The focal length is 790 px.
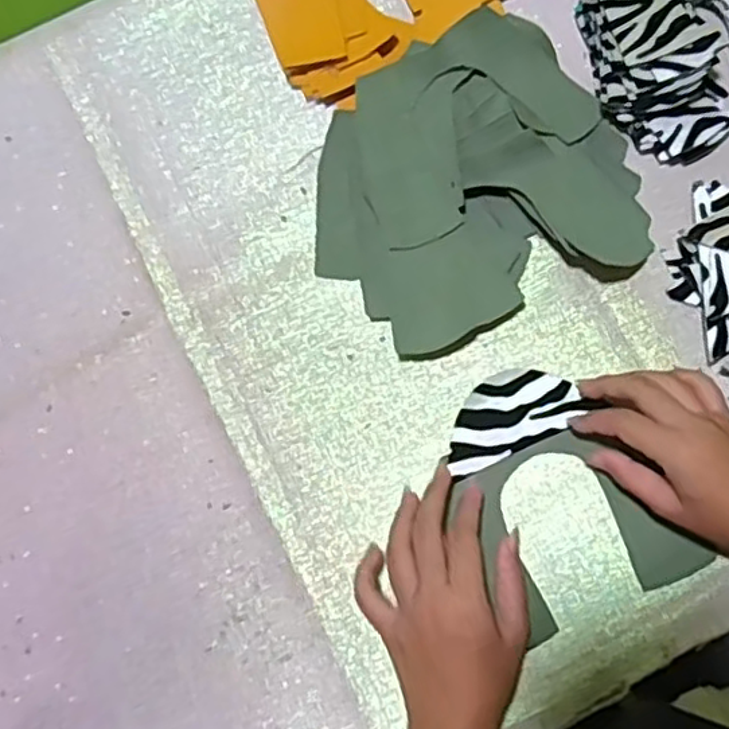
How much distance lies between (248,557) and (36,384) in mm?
191

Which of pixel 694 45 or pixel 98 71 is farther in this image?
pixel 98 71

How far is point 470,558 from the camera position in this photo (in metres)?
0.453

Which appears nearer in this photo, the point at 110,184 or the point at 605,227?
the point at 605,227

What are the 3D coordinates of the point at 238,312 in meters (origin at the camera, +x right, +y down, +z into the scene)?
(-0.085, -0.038, 0.562)

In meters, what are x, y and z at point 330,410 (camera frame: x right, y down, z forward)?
(-0.021, 0.029, 0.540)

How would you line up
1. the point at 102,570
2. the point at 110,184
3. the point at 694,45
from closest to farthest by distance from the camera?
1. the point at 694,45
2. the point at 102,570
3. the point at 110,184

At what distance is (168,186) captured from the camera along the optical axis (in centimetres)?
58.9

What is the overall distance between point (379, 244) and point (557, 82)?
0.577 ft

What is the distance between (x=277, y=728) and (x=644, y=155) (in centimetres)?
43.7

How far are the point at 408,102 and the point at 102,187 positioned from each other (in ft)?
0.778

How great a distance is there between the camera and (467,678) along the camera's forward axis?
0.433 metres

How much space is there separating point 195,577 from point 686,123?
1.443 ft

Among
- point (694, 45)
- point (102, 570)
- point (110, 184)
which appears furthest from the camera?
point (110, 184)

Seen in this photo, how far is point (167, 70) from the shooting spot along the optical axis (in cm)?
61.0

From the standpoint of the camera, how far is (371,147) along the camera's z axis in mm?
528

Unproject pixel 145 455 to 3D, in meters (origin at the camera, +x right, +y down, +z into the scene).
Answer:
(-0.140, 0.057, 0.548)

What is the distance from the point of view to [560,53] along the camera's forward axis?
560 mm

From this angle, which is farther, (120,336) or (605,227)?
(120,336)

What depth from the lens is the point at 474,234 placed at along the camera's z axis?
0.529 metres

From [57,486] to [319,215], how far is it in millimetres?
247

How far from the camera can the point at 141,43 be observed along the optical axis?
618mm

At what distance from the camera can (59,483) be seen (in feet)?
1.822
